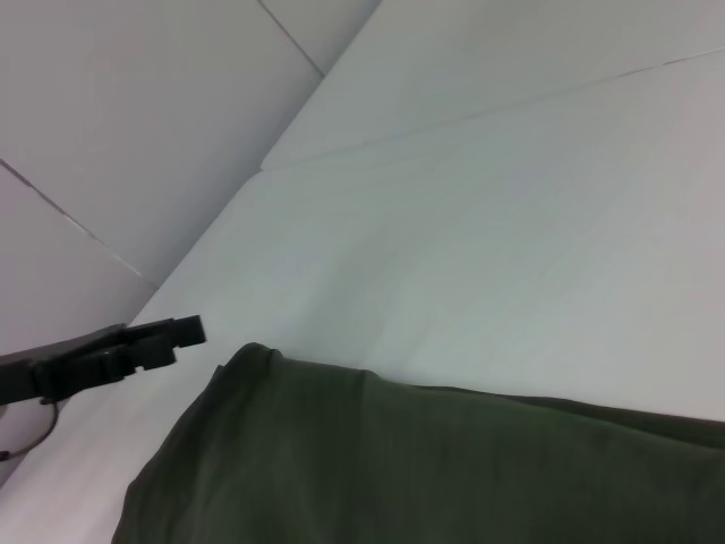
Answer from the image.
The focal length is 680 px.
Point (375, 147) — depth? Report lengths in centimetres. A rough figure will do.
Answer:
68 cm or so.
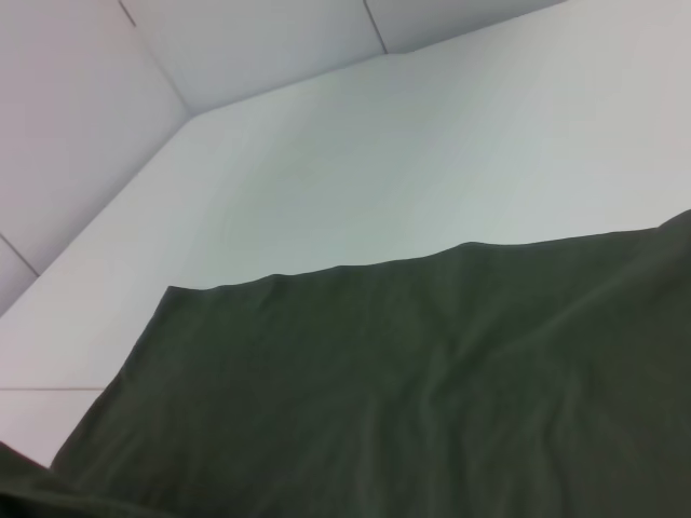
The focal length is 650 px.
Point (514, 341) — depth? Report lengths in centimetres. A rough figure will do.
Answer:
40 cm or so.
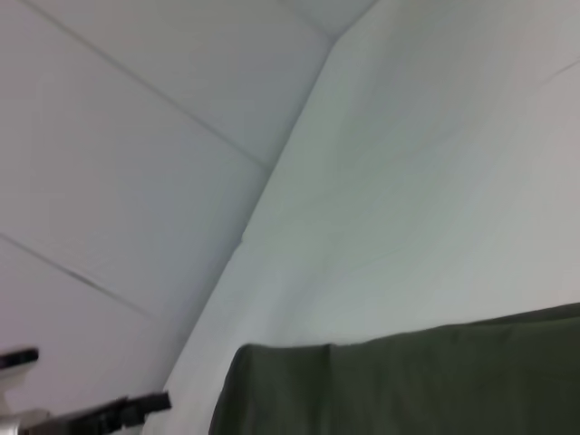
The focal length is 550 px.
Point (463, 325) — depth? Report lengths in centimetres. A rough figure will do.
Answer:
39 cm or so.
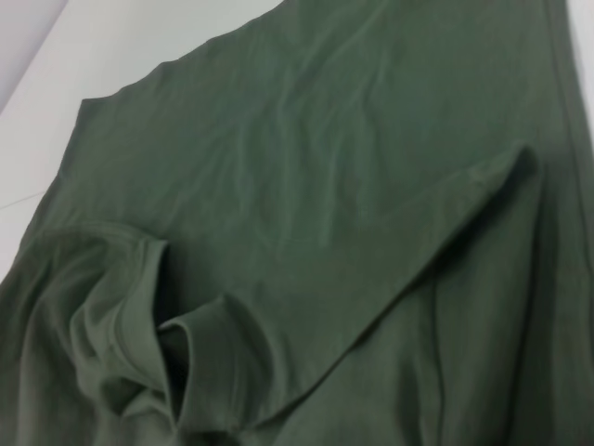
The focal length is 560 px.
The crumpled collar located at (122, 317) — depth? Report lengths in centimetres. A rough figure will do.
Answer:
39 cm or so.
